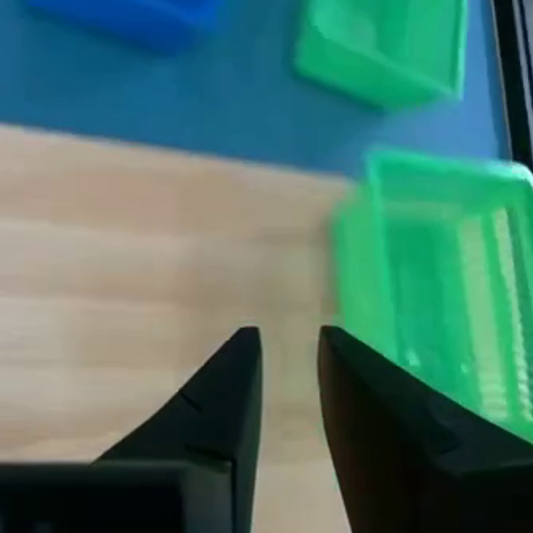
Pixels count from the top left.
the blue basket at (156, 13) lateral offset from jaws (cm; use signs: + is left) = +6.5
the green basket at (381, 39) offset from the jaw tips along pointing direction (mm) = 352
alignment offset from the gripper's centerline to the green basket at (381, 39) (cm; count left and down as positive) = [-9.0, -8.4]
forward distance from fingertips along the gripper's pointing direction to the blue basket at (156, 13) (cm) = 22.9
